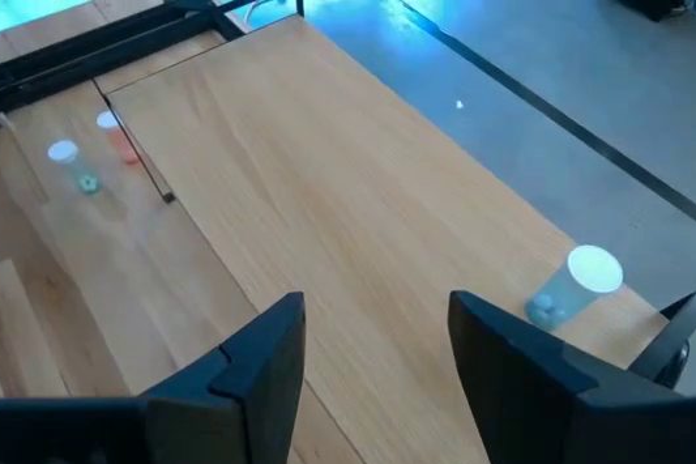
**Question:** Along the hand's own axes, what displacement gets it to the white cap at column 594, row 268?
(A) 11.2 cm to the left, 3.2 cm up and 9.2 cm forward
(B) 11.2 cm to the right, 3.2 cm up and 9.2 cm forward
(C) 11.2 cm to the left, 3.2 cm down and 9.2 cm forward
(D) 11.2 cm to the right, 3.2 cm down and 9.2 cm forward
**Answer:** (D)

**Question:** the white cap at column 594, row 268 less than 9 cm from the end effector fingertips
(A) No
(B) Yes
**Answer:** (A)

